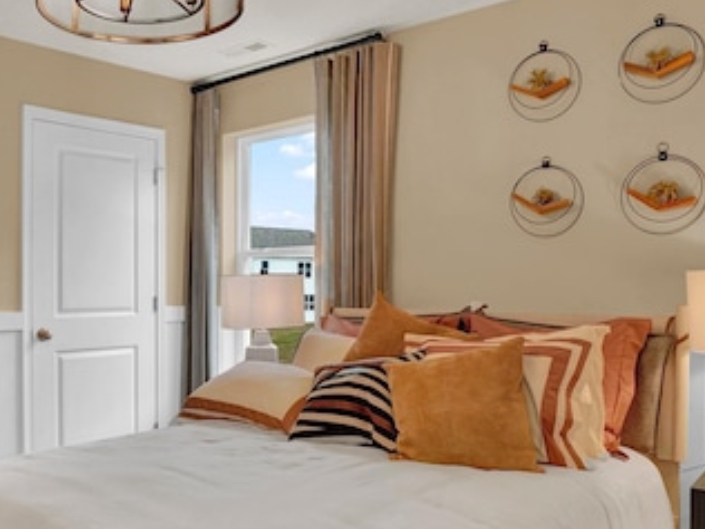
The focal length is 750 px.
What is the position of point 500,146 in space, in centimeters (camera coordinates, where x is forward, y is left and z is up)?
(352, -63, 52)

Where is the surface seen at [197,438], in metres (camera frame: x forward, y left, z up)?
(2.44, 0.52, -0.58)

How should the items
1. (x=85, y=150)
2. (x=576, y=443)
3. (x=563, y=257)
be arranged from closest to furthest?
1. (x=576, y=443)
2. (x=563, y=257)
3. (x=85, y=150)

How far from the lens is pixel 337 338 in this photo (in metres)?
3.18

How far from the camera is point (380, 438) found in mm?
2386

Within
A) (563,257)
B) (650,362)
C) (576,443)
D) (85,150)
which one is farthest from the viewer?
(85,150)

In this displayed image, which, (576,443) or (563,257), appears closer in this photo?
(576,443)

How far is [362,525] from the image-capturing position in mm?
1640

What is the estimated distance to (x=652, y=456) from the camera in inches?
110

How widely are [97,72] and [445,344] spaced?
2.60m

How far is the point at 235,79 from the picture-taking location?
14.5ft

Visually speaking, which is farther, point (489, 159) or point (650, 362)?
point (489, 159)

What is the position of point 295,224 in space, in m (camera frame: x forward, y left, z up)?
(4.35, 0.34, 0.23)

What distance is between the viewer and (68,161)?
3.88 meters

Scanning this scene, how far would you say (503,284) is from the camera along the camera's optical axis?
3.48m

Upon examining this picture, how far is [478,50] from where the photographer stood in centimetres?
359

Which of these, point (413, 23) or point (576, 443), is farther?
point (413, 23)

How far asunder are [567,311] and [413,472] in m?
1.45

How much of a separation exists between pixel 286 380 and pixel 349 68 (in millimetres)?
1799

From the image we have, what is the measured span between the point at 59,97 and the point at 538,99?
238cm

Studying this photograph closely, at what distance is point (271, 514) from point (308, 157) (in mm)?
2850

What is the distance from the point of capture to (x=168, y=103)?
4.45 metres

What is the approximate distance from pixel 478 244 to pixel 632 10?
3.59ft
